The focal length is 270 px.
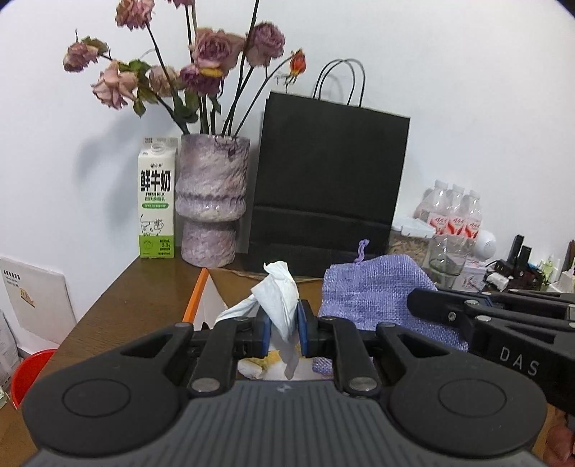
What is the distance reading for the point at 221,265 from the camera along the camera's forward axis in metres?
0.505

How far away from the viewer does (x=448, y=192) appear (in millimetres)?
572

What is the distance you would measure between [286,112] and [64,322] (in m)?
0.959

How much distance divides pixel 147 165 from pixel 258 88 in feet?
0.881

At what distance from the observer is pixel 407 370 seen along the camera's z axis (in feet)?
0.201

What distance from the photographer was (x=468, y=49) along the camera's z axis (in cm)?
44.5

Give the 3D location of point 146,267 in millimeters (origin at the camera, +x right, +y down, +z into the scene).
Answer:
(-265, 51, 462)

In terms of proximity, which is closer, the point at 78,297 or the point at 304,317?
the point at 304,317

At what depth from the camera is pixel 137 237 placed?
0.588 m

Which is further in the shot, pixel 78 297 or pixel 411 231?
pixel 78 297

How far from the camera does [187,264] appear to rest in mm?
500

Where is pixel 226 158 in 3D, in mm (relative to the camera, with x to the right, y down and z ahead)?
(-98, -136, 424)

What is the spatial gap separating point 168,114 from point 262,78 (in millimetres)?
218

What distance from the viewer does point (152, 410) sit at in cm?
4.5

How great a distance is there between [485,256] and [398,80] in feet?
1.644

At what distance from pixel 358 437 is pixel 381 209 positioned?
1.524 feet

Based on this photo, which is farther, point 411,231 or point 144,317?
point 411,231

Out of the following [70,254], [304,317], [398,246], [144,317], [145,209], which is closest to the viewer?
[304,317]

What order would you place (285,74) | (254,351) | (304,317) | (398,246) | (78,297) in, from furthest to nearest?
(78,297) → (398,246) → (285,74) → (304,317) → (254,351)

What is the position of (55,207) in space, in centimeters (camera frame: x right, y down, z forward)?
(-64.8, -9.5, 54.6)

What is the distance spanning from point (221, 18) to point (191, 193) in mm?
407

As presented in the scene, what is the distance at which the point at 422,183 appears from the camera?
0.574 metres

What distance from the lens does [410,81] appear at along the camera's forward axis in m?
0.488
